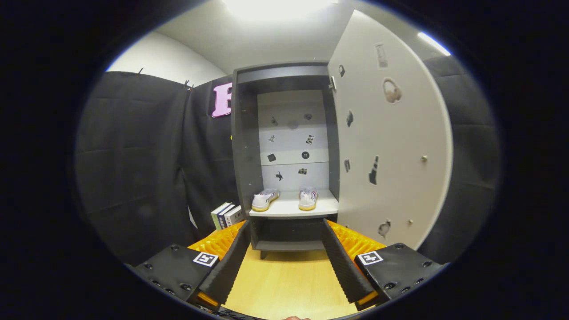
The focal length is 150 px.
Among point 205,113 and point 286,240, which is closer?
point 286,240

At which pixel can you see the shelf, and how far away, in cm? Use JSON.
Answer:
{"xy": [291, 209], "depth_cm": 56.3}

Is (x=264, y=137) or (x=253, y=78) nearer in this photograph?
(x=253, y=78)

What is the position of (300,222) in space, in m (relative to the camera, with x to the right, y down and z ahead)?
(0.068, 0.382, 0.790)

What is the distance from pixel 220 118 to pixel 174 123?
392 mm

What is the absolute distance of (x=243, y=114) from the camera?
1.875 feet

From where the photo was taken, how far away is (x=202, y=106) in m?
0.892

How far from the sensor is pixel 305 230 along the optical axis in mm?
705

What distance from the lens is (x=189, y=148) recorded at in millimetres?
911

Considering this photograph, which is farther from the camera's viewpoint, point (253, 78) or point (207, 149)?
point (207, 149)

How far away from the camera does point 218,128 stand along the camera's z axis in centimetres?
91.8

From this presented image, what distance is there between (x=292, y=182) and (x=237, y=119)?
460mm

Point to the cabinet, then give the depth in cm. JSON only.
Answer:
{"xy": [244, 146], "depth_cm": 58.7}

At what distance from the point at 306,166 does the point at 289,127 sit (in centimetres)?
25.2

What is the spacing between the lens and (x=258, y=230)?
0.655 m

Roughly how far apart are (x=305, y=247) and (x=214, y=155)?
34.63 inches

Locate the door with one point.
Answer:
(391, 133)

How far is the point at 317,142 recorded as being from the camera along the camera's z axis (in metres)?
0.739

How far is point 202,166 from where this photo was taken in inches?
37.29

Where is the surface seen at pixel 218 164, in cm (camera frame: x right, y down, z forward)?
(-50.3, -1.3, 95.5)
